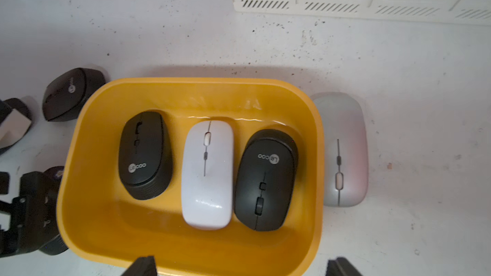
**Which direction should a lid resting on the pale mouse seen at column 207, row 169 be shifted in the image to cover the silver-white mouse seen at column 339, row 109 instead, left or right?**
Right.

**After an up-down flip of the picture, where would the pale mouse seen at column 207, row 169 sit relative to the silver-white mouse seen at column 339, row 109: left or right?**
Left.

